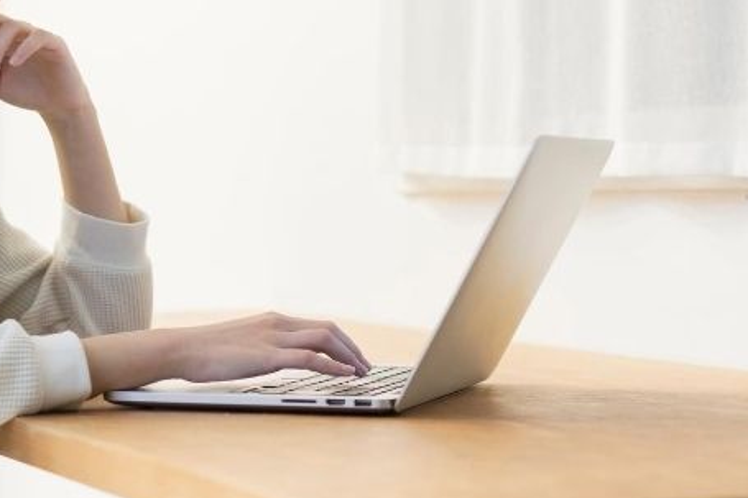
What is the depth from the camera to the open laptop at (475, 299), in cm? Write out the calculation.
Edge pixels: (152, 408), (607, 139)
True span parallel to the image plane ≈ 37.4 cm
Apparent span = √((607 − 152)² + (408 − 139)²) = 529 px
Focal length ≈ 1620 px
Distance = focal length × true span / apparent span = 1620 × 37.4 / 529 = 114.5 cm
